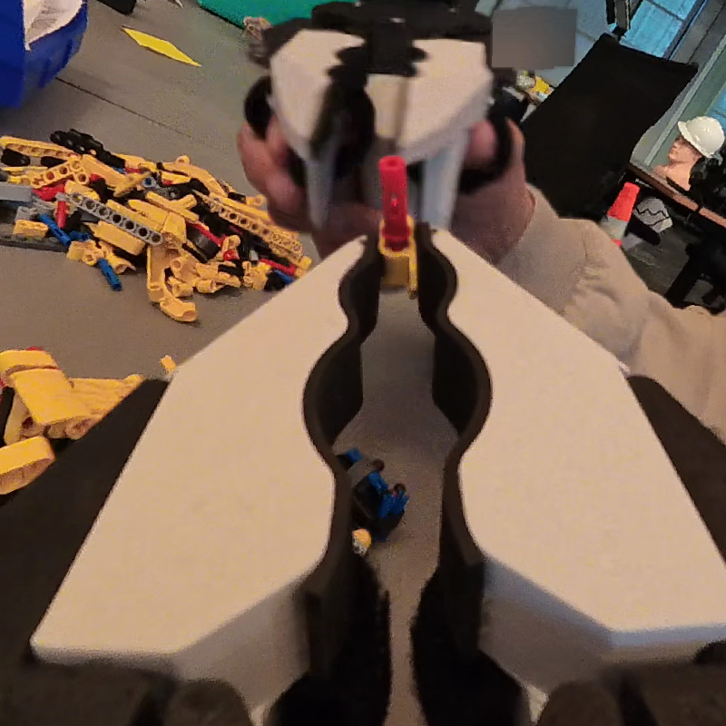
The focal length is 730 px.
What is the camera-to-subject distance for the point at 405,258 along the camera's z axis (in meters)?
0.136

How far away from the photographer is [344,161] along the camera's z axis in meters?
0.260

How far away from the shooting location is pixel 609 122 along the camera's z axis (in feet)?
4.153

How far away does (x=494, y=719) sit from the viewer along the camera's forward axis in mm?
241
